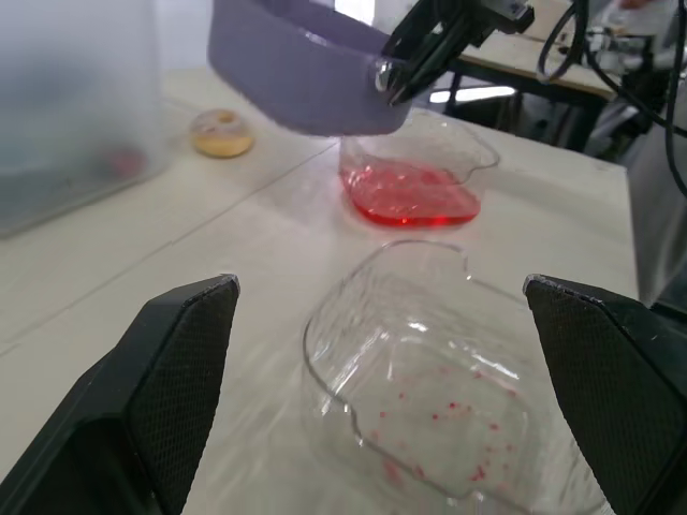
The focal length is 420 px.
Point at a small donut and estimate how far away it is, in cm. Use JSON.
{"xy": [220, 134], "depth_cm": 49.8}
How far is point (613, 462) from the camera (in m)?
0.068
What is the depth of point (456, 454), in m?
0.239
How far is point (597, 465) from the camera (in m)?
0.073
